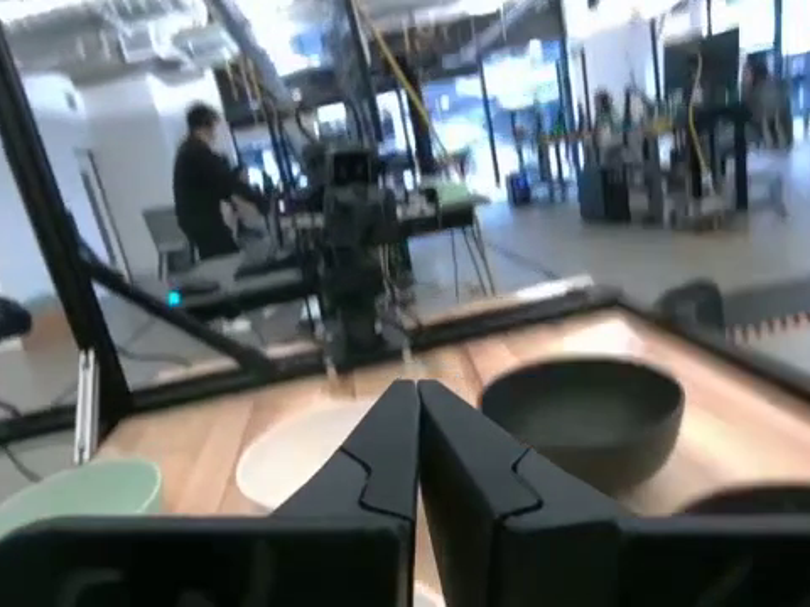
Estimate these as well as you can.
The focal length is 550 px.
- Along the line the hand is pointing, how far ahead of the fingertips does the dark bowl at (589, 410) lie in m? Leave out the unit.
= 0.312
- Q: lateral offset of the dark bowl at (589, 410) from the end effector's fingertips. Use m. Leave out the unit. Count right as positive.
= +0.176
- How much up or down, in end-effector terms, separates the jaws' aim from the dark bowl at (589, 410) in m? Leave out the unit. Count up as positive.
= -0.191
